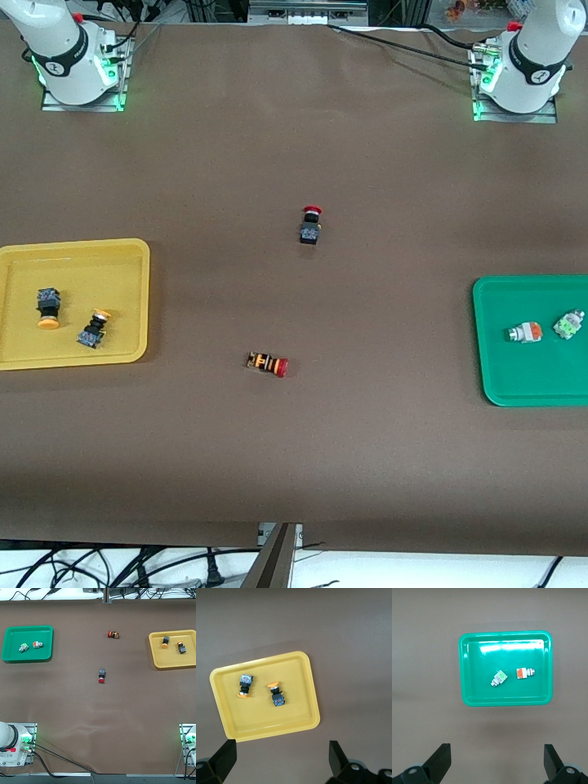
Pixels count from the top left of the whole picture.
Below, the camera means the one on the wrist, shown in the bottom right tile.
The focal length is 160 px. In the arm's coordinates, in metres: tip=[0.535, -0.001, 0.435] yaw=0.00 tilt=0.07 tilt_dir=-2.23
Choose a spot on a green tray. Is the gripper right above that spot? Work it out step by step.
Green tray: pixel (506, 701)
Spot straight below the gripper: (510, 687)
Error right in the picture ≈ -0.016 m
Error up in the picture ≈ -0.048 m
Picture right, in the arm's axes = (cos(yaw), sin(yaw)) = (cos(0.00), sin(0.00)) = (1.000, 0.000)
Picture up, in the arm's axes = (-sin(yaw), cos(yaw)) = (0.000, 1.000)
Move = error right × picture right + error up × picture up = -0.016 × (1.000, 0.000) + (-0.048) × (0.000, 1.000) = (-0.016, -0.048) m
Target = tip + move = (0.535, -0.001) + (-0.016, -0.048) = (0.519, -0.049) m
Length of the move = √((-0.016)² + (-0.048)²) = 0.051 m
Lined up (within 0.02 m)? 0.051 ≥ 0.02, so no
